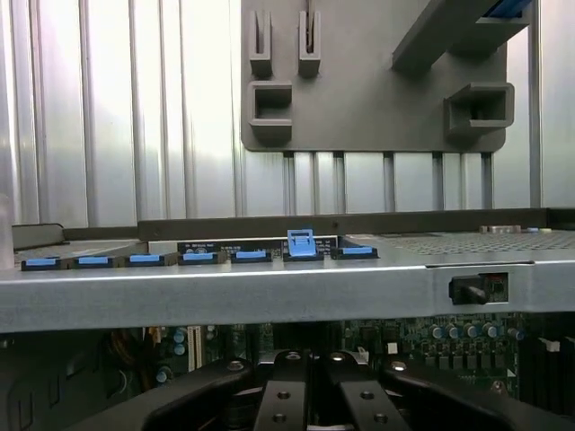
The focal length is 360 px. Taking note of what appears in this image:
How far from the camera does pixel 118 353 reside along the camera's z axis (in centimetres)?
19.8

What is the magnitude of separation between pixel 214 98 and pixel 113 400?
0.735ft

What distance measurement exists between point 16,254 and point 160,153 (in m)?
0.119

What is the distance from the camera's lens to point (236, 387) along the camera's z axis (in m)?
0.096

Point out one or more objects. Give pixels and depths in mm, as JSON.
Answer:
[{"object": "motherboard", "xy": [431, 336], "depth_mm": 260}, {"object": "computer case", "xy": [269, 293], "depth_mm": 114}]

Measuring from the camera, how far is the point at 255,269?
4.71 inches

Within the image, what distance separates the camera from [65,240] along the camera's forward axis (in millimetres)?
278

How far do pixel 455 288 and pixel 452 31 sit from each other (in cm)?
17.8

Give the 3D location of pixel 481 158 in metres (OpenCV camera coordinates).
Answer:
(0.157, -0.050, 0.283)

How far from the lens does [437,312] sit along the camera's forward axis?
0.114 metres

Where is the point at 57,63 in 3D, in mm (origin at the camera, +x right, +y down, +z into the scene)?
(-184, -125, 280)

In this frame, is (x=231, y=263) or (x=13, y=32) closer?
(x=231, y=263)

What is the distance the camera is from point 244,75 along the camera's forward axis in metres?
0.278

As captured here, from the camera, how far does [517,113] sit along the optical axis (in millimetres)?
281

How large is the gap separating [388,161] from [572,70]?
165 millimetres

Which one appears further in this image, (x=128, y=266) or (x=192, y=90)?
(x=192, y=90)

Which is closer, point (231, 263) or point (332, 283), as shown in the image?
point (332, 283)

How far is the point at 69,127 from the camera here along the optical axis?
28.0 centimetres
